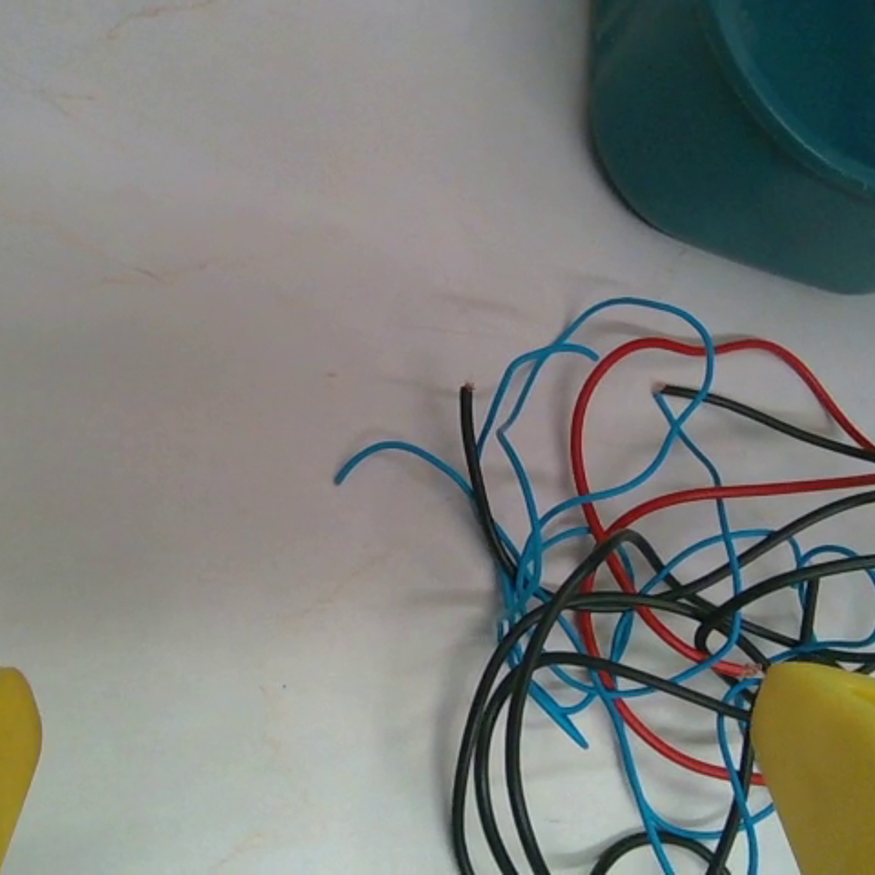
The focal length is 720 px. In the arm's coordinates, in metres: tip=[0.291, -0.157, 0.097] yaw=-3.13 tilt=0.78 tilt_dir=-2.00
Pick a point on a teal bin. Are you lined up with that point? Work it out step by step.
Teal bin: pixel (784, 135)
Going straight down, the gripper lands at: (257, 663)
Offset right in the picture: about 0.110 m
Offset up in the picture: about 0.123 m
Picture right, in the arm's axes = (cos(yaw), sin(yaw)) = (cos(-3.13), sin(-3.13)) = (-1.000, -0.012)
Picture up, in the arm's axes = (-sin(yaw), cos(yaw)) = (0.012, -1.000)
Move = offset right * picture right + offset up * picture up = 0.110 * (-1.000, -0.012) + 0.123 * (0.012, -1.000) = (-0.109, -0.124) m
Target = tip + move = (0.291, -0.157) + (-0.109, -0.124) = (0.182, -0.281) m
Length of the move = sqrt((-0.109)^2 + (-0.124)^2) = 0.165 m
Lined up (within 0.02 m)? 0.165 >= 0.02, so no
